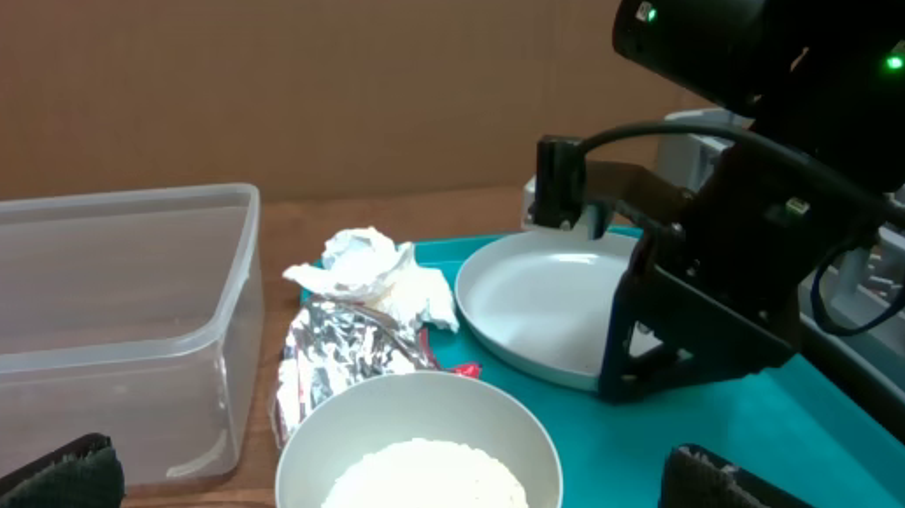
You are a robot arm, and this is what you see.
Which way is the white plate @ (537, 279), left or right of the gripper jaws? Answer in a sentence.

Aligning the TCP with the white plate @ (537, 279) requires a shift to the right.

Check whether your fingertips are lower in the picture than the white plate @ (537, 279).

Yes.

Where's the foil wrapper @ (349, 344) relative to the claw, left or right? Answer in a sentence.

The foil wrapper @ (349, 344) lies to the gripper's left.

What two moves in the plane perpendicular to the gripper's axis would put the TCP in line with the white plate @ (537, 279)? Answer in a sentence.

The in-plane displacement from the gripper axis to the white plate @ (537, 279) amounts to 11.3 cm to the right and 13.6 cm down.

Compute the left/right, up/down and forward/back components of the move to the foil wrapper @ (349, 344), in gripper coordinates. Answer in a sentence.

The TCP reaches the foil wrapper @ (349, 344) after a tool-frame translation of 2.5 cm to the left, 11.2 cm down and 20.2 cm forward.

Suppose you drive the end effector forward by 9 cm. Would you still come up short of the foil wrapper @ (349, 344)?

Yes.

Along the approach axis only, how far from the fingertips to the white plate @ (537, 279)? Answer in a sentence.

To be level with the white plate @ (537, 279), the gripper must still advance 32.7 cm.

